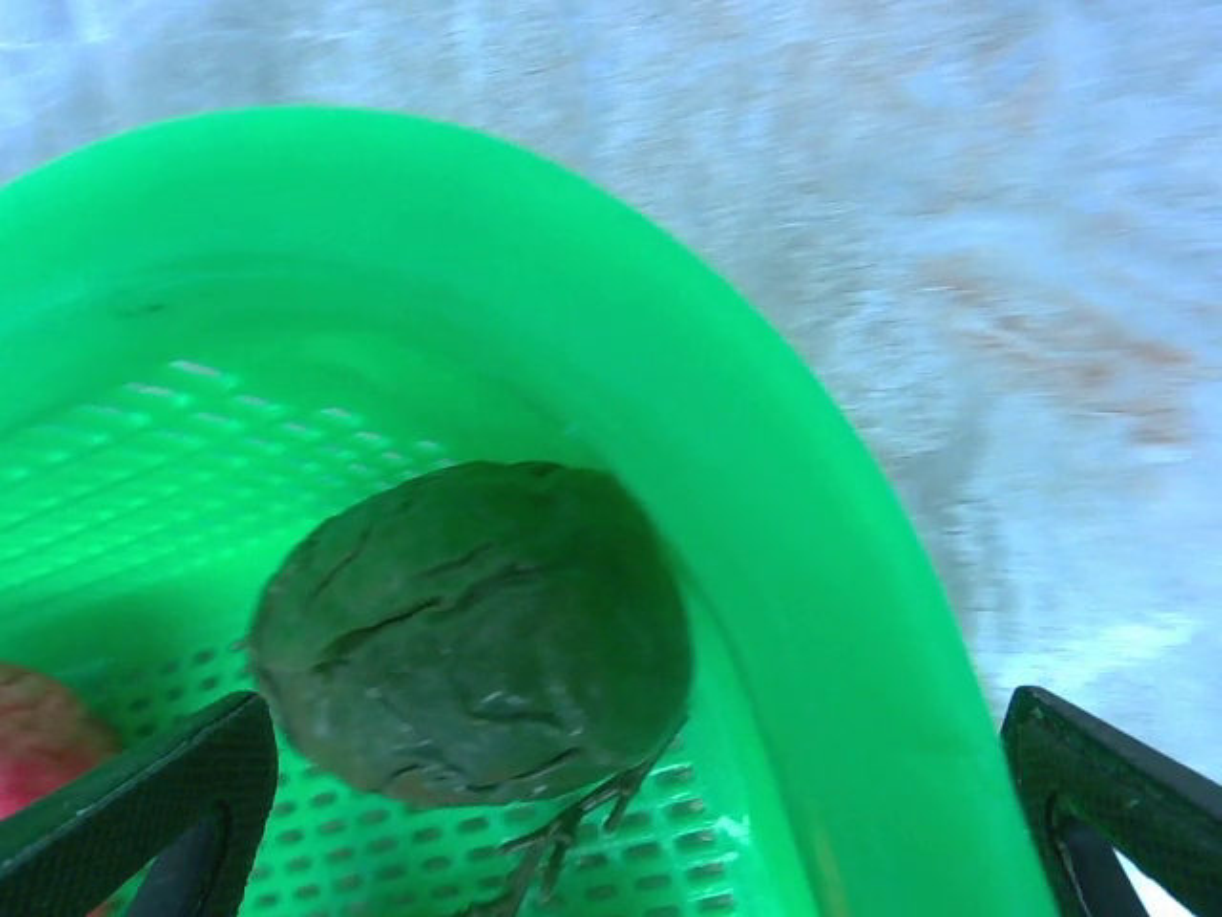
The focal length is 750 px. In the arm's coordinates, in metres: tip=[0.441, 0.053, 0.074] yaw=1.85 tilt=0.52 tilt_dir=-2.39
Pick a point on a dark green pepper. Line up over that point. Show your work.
Dark green pepper: pixel (472, 640)
Going straight down, the gripper lands at: (665, 688)
Error right in the picture ≈ -0.028 m
Error up in the picture ≈ 0.008 m
Picture right, in the arm's axes = (cos(yaw), sin(yaw)) = (cos(1.85), sin(1.85)) = (-0.276, 0.961)
Picture up, in the arm's axes = (-sin(yaw), cos(yaw)) = (-0.961, -0.276)
Move = error right · picture right + error up · picture up = -0.028 · (-0.276, 0.961) + 0.008 · (-0.961, -0.276) = (0.000, -0.029) m
New position = tip + move = (0.441, 0.053) + (0.000, -0.029) = (0.441, 0.024) m
Length of the move = √(0.000² + (-0.029)²) = 0.029 m
Lined up before moving (within 0.02 m)? 0.029 ≥ 0.02, so no
